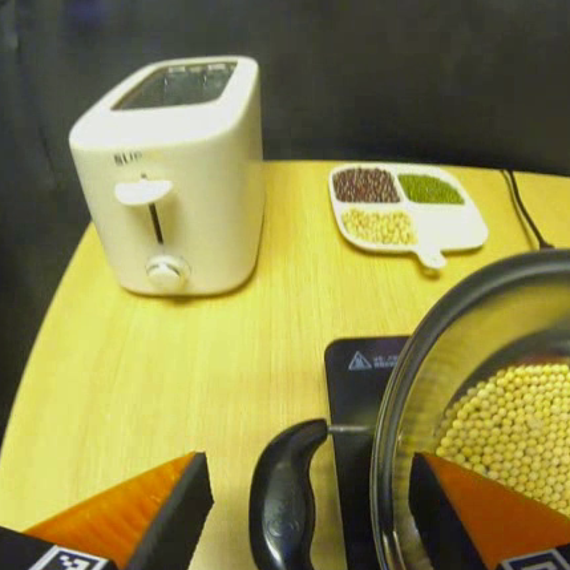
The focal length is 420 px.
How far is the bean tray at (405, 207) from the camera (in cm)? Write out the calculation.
Real size: about 16.9 cm
Edge pixels: (330, 190), (488, 234)
Apparent size = sqrt((488 - 330)^2 + (234 - 190)^2) = 164 px
Distance = focal length * real size / apparent size = 420 * 16.9 / 164 = 43.3 cm
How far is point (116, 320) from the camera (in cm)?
29.4
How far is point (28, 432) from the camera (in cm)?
21.5
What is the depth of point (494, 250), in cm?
39.7
